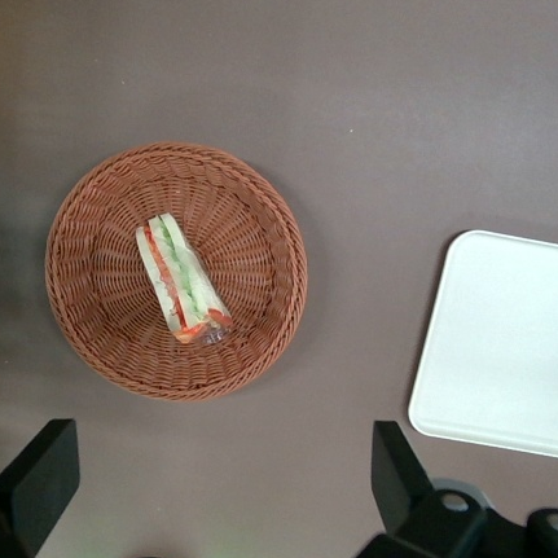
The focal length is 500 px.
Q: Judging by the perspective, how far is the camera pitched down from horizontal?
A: 79°
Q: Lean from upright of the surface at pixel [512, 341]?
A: 90°
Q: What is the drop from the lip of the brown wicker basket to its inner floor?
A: 1.7 inches
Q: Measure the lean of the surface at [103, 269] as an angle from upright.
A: 85°
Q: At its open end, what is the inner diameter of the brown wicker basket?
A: 10.7 inches
